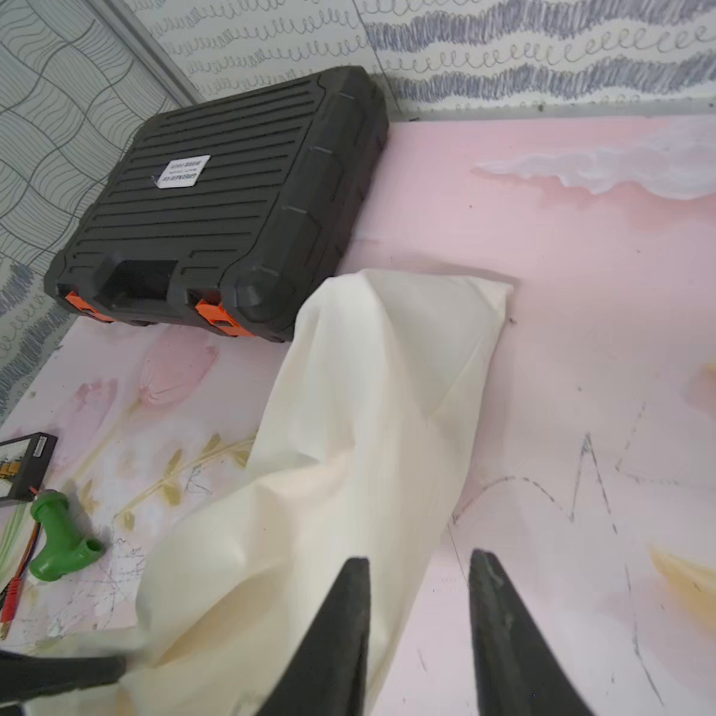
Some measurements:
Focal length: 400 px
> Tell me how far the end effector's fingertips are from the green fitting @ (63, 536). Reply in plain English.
43.5 cm from the fingertips.
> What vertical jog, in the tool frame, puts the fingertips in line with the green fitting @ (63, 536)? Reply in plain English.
You'd move 21.8 cm down.
